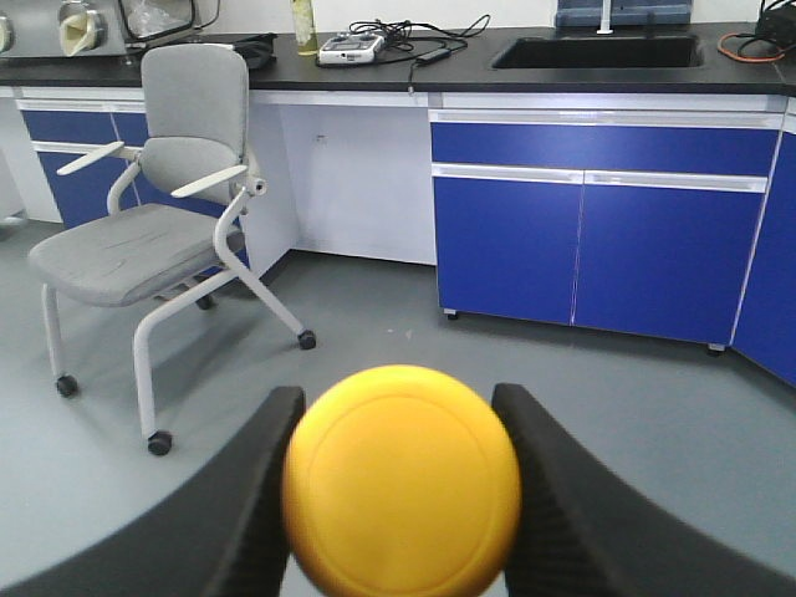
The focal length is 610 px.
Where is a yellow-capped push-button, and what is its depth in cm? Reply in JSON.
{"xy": [401, 479], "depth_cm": 9.0}
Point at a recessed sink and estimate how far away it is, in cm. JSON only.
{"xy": [597, 50], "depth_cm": 178.7}
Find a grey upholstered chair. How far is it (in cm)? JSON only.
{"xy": [137, 236], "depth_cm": 166.0}
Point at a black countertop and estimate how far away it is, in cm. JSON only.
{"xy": [373, 69], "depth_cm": 168.2}
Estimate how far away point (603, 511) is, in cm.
7.5
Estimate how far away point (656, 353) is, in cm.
174.7
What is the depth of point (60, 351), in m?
1.788
